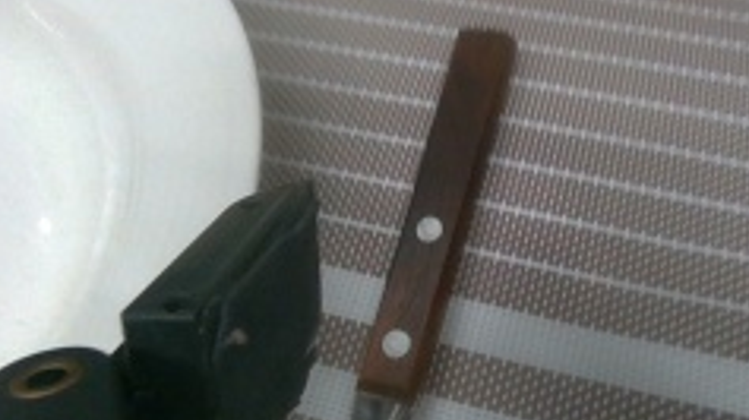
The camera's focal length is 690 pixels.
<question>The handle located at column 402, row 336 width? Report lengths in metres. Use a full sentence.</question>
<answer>Width-wise, the handle located at column 402, row 336 comes in at 0.013 metres.</answer>
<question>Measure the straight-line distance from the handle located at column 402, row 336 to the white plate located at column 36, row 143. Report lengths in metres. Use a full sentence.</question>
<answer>The straight-line distance between the handle located at column 402, row 336 and the white plate located at column 36, row 143 is 0.110 metres.</answer>
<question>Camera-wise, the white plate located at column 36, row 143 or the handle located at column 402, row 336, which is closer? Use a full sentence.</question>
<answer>Of the white plate located at column 36, row 143 and the handle located at column 402, row 336, nearest the camera position is the handle.</answer>
